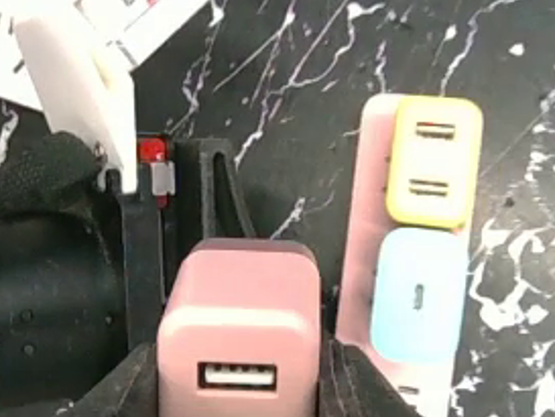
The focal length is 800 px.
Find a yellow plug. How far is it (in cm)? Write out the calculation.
Location: (438, 129)
Endpoints: (427, 227), (441, 97)
Span in the image = sqrt((441 - 427)^2 + (227 - 97)^2) = 131 px
Real span: about 4.0 cm
Distance = focal length * real span / span in the image = 800 * 4.0 / 131 = 24.4 cm
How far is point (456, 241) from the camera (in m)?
0.248
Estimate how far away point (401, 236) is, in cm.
25.1
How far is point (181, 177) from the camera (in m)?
0.232
